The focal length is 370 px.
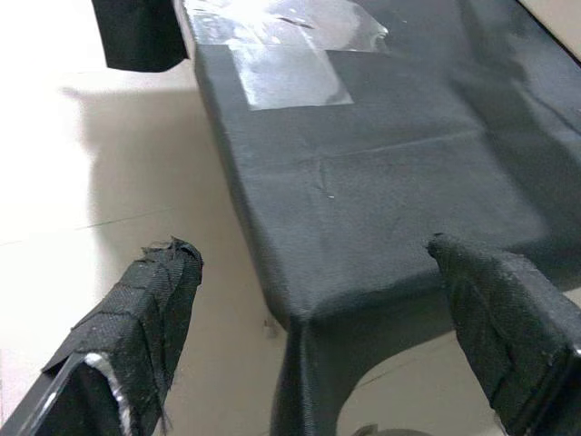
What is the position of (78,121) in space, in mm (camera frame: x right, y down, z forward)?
(-534, -249, 912)

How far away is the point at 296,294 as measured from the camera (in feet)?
0.550

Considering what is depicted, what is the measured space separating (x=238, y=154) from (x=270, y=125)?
0.032 metres

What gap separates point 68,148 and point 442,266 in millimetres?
983

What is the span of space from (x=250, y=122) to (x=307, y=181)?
5.1cm

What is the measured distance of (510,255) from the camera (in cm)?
8.3

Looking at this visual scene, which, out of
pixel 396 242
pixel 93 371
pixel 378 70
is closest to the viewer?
pixel 93 371

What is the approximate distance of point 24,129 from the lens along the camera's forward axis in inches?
33.94

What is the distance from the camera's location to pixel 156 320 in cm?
7.3

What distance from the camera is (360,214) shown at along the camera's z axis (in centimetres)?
20.2

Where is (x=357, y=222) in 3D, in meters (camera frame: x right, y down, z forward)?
(0.036, 0.001, 0.199)

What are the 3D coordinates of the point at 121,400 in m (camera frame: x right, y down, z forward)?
(-0.030, 0.031, 0.064)

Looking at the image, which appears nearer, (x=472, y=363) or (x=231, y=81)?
(x=472, y=363)

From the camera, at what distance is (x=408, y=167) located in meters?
0.233

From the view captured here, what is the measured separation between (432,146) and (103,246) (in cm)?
73.7

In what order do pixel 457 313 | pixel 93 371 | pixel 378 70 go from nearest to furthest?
pixel 93 371, pixel 457 313, pixel 378 70

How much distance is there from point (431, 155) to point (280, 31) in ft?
0.479

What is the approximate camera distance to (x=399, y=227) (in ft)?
0.672

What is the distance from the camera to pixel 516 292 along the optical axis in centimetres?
7.3

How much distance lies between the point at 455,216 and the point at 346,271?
86 mm

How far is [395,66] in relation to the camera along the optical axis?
0.292 metres

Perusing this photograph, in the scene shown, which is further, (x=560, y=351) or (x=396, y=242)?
(x=396, y=242)

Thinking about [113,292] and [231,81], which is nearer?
[113,292]
